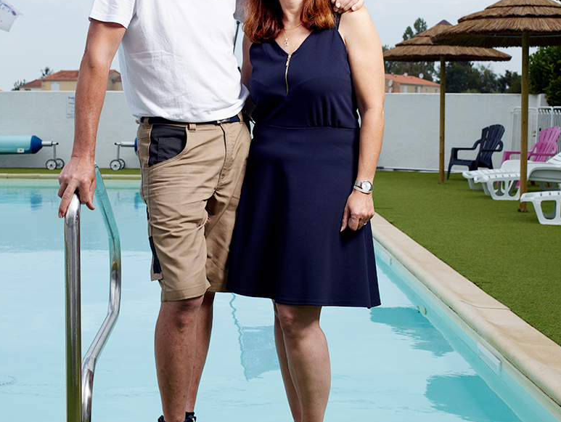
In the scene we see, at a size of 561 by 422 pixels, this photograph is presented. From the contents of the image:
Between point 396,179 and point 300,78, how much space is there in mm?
13175

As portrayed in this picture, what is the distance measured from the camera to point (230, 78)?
96.0 inches

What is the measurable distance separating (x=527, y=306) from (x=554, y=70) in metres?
16.9

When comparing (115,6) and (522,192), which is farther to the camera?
(522,192)

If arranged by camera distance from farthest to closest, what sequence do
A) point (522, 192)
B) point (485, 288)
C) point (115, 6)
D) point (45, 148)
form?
point (45, 148)
point (522, 192)
point (485, 288)
point (115, 6)

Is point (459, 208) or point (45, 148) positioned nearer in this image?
point (459, 208)

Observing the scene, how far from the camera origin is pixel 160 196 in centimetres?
228

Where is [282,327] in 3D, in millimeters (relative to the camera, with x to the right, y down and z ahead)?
(5, 330, 2405)

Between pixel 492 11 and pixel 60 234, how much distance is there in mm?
5859

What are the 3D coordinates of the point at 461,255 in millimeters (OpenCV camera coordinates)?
(1457, 352, 6810)

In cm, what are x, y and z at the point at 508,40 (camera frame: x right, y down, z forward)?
(316, -237, 1159)

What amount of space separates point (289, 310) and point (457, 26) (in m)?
9.19

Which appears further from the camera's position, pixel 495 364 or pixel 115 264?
pixel 495 364

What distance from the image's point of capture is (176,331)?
7.65ft

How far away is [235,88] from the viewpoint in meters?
2.45

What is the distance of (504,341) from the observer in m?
4.10

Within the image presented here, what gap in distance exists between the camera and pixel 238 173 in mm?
2442

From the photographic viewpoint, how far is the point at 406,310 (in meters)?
5.97

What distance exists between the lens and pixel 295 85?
2335 millimetres

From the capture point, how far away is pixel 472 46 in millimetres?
12531

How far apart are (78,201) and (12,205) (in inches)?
395

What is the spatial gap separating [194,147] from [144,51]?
0.31 metres

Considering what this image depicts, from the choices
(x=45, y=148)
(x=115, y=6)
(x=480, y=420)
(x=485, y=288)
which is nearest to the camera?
(x=115, y=6)
